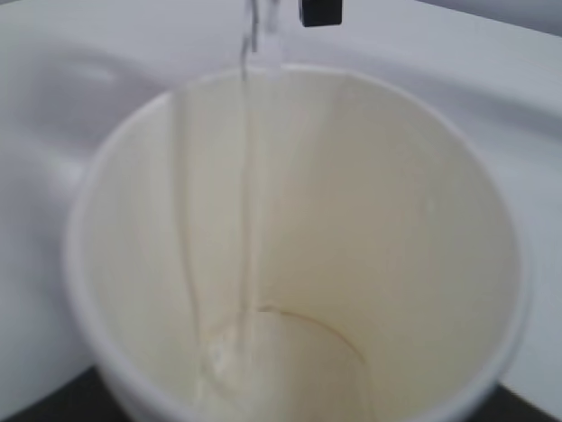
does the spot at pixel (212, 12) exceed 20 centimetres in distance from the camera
yes
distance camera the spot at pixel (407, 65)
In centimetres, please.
Roughly 38.0 centimetres.
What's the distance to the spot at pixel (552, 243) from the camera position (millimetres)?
216 millimetres.
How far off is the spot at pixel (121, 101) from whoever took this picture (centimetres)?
Roughly 27.1 centimetres from the viewpoint.
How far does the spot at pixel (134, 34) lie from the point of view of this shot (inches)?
That's 14.0 inches.
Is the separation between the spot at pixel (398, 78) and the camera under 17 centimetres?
no
